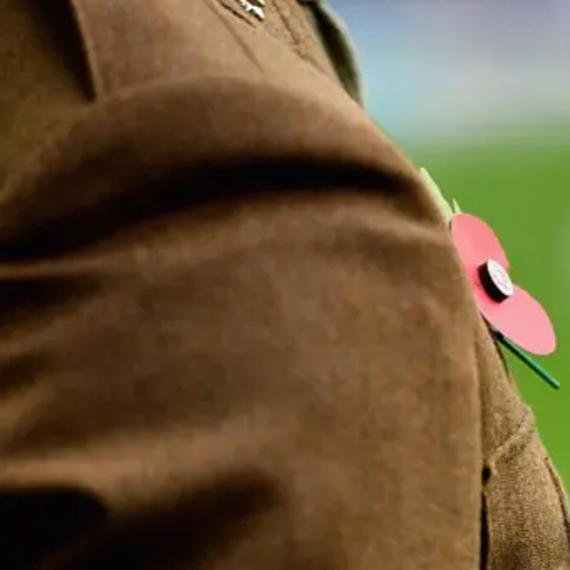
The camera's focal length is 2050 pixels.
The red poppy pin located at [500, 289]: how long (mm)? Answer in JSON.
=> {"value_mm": 85}
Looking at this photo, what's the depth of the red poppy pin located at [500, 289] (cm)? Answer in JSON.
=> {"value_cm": 68.2}
